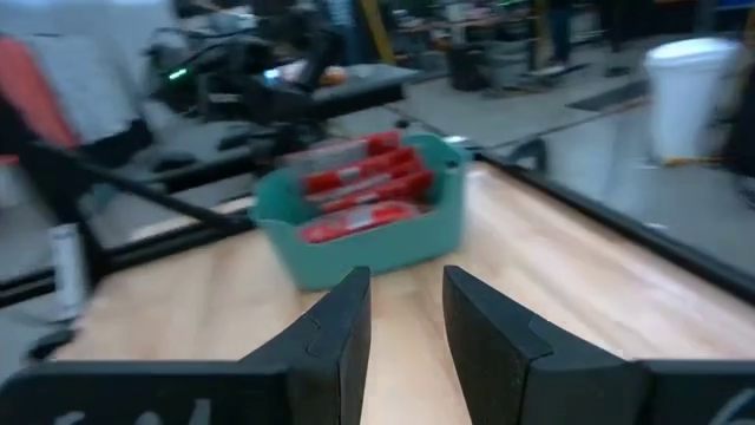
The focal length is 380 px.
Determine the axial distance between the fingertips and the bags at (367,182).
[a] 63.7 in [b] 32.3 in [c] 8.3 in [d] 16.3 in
[d] 16.3 in
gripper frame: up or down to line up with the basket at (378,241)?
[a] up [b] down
[b] down
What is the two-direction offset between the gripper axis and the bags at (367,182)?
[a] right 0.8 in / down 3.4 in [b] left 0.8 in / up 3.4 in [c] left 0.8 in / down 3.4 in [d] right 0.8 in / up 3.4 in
[c] left 0.8 in / down 3.4 in
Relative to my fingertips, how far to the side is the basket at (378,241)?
left 0.3 in
